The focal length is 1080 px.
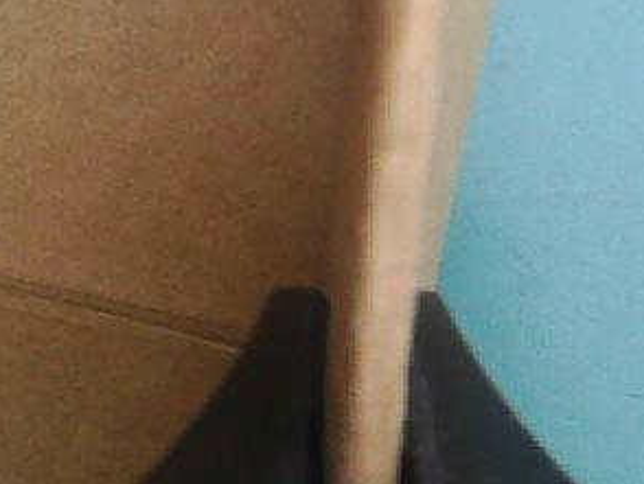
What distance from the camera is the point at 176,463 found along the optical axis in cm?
8.7

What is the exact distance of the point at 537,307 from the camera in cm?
30.1

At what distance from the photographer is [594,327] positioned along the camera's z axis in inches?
11.82

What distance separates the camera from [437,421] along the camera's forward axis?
0.09 metres

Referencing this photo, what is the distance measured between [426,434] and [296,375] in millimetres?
14

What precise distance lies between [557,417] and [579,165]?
0.07 metres

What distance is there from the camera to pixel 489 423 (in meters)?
0.09

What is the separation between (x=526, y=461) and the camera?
0.09 metres

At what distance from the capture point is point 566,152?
0.30 metres

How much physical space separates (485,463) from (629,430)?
0.23 metres

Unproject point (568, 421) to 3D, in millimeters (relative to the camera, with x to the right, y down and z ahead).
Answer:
(66, 48, 301)

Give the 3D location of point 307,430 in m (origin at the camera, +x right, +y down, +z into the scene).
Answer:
(-0.001, 0.015, 0.093)

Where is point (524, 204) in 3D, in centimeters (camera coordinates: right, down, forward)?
(5.6, -1.0, 29.9)

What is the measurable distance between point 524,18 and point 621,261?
72mm

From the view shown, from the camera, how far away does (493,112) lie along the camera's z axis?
11.73 inches

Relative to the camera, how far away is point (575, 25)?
0.968 ft
